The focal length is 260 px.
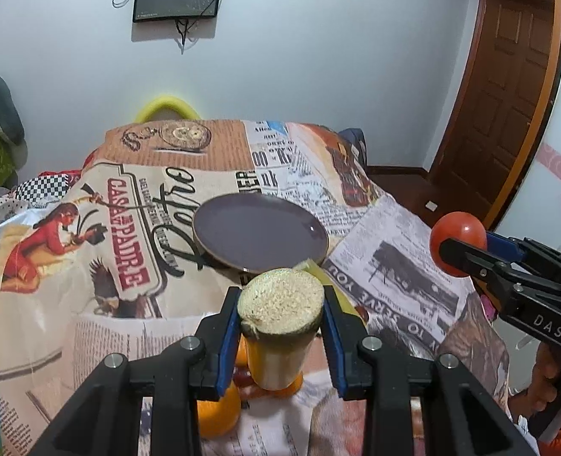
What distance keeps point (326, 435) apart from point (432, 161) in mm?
2376

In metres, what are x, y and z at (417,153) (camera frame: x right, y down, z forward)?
(1.188, -0.651, 1.993)

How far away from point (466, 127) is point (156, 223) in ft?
7.180

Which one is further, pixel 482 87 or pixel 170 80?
pixel 482 87

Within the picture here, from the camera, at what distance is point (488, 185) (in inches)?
58.42

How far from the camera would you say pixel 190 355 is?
6.8 centimetres

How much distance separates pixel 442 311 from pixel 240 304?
34.9 centimetres

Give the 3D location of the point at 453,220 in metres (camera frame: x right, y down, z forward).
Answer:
(0.124, -0.005, 0.160)

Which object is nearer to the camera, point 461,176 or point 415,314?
point 415,314

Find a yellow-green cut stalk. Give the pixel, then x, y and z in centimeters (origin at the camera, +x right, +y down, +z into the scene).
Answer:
(281,306), at (0.0, 3.1, 10.2)

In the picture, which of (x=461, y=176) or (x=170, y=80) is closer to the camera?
(x=170, y=80)

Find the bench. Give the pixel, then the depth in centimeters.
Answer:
(388, 225), 44.7 centimeters

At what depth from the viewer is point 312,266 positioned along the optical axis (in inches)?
10.85

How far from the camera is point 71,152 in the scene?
1.043 metres

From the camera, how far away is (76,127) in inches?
38.53

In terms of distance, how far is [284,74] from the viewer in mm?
1245

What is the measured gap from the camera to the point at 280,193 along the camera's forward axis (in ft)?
1.629

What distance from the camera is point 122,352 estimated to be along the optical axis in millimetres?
207

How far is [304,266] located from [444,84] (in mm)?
2191
